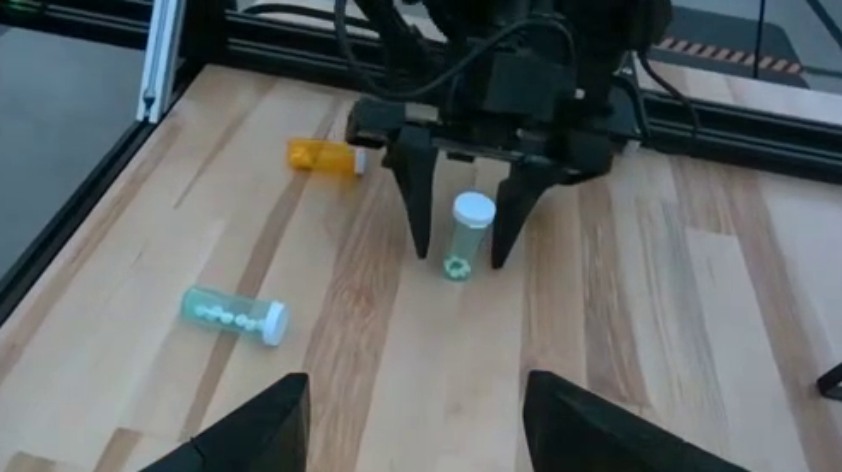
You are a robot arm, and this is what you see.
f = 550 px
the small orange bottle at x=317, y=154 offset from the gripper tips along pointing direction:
0.366 m
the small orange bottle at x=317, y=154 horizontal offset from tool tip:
Left: 0.053 m
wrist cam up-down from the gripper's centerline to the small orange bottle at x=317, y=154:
Up: 0.009 m
